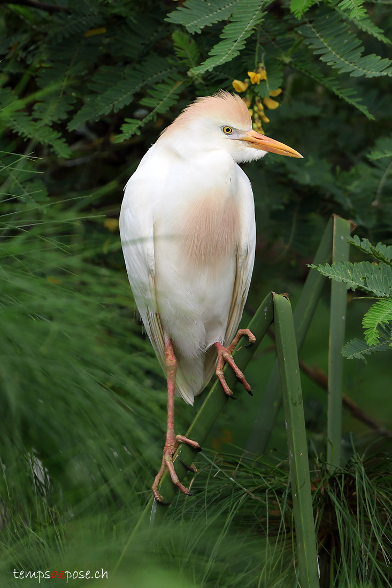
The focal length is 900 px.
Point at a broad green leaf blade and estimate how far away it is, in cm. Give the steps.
Pixel: (337, 343)
Endpoints: (333, 466), (340, 218)
Size in pixels = sqrt((340 - 333)^2 + (466 - 218)^2) = 248 px
Physical size ≈ 25.8 cm
Distance from the camera = focal length * physical size / size in pixels = 900 * 25.8 / 248 = 93.6 cm
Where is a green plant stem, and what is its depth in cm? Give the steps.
Pixel: (205, 419)
Endpoints: (116, 568), (271, 295)
Size in pixels = sqrt((271 - 116)^2 + (568 - 295)^2) = 314 px
Physical size ≈ 29.0 cm
Distance from the camera = focal length * physical size / size in pixels = 900 * 29.0 / 314 = 83.1 cm
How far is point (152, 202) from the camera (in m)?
1.052
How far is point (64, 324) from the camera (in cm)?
74.3
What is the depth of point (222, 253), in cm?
109.5
